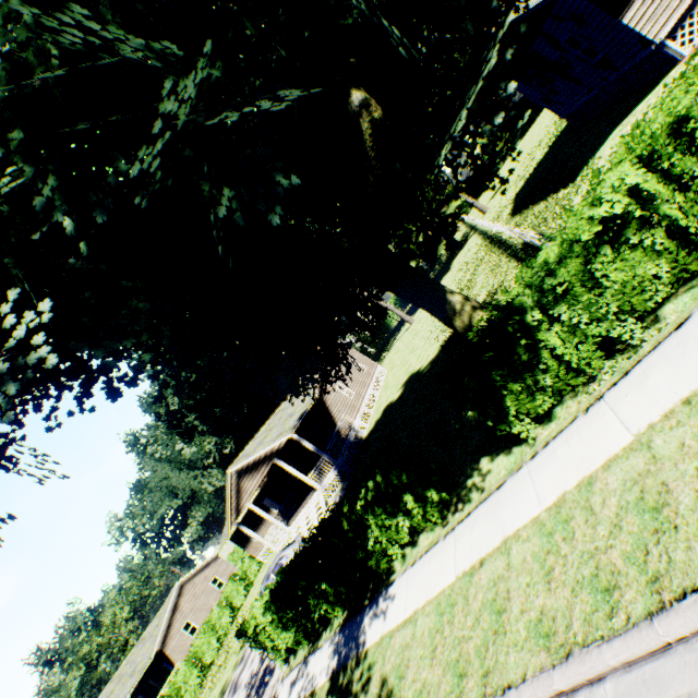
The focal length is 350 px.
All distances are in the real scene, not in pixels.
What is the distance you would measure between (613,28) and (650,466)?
49.9ft

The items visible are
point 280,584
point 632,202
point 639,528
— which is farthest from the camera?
point 280,584

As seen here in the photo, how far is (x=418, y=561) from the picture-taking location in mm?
8062

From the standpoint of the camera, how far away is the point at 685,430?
165 inches

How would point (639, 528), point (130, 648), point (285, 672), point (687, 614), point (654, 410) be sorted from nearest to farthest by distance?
point (687, 614), point (639, 528), point (654, 410), point (285, 672), point (130, 648)

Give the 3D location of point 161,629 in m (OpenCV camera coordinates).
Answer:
(-18.88, 28.34, 35.22)

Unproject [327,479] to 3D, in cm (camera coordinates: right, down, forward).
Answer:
(-133, 816, 2186)

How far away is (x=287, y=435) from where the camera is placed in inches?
816

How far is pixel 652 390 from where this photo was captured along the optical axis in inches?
194

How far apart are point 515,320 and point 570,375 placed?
4.56 feet

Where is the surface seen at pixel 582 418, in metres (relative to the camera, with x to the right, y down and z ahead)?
(3.94, 1.17, 5.88)

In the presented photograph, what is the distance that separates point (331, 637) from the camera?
32.9 feet

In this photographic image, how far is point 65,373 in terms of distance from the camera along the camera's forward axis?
4.98 meters

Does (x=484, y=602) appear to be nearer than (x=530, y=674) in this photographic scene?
No

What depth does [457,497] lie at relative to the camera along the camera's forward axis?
8.30 meters

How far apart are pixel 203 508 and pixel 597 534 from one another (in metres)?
82.9

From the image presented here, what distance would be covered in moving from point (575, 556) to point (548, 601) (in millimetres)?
675

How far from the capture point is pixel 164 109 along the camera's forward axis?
2.50m

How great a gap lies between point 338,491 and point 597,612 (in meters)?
19.3

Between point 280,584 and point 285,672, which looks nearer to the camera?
point 280,584

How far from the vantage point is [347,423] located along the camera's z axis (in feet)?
82.5

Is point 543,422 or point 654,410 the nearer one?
point 654,410

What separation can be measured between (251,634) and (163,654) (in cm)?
3444
